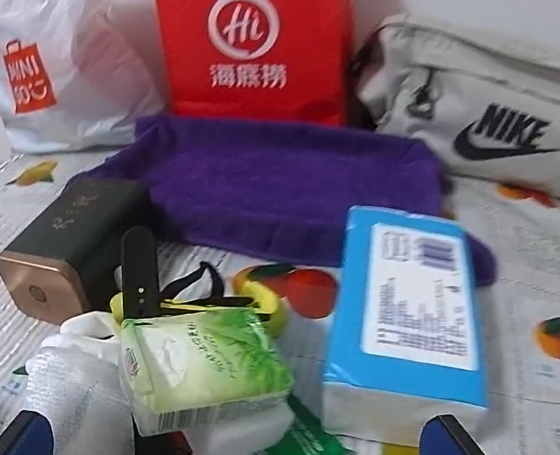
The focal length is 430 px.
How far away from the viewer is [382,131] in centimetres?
52.4

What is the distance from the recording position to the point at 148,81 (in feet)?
1.811

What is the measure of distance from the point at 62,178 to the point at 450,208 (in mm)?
459

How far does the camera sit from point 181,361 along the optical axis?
18.4cm

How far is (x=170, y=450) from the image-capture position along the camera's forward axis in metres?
0.207

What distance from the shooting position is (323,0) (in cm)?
44.0

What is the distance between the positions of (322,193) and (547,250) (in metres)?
0.244

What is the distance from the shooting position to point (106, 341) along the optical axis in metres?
0.265

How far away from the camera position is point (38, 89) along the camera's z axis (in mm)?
477

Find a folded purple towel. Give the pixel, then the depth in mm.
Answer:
(284, 186), 455 mm

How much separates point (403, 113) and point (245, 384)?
0.402 m

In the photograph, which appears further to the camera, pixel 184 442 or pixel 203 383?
pixel 184 442

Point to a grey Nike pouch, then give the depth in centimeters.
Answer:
[494,123], 44.6 centimeters

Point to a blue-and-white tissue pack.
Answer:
[411,312]

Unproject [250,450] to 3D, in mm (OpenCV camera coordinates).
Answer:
(-14, 117, 206)

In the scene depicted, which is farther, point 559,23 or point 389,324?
point 559,23

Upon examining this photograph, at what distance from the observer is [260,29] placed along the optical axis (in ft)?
1.552

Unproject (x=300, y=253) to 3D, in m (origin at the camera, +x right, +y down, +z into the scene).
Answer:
(0.017, 0.021, 0.353)

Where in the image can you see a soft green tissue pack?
(199, 368)

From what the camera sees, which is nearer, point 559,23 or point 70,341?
point 70,341

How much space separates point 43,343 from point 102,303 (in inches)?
2.24
